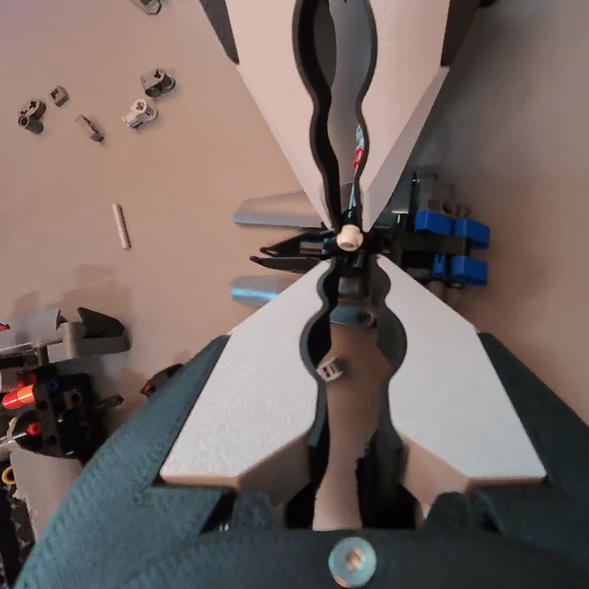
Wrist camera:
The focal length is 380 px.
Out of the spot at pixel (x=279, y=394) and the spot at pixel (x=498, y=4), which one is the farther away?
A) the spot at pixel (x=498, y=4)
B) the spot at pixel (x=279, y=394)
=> A
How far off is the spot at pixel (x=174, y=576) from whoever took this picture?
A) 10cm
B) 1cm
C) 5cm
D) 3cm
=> C
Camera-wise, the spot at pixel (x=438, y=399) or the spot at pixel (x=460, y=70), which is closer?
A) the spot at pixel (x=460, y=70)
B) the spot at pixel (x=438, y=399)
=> B
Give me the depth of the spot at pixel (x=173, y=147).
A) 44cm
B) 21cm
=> B
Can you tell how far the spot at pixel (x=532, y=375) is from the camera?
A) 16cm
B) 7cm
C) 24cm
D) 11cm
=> B
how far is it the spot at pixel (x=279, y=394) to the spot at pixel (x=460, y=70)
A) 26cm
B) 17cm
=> B
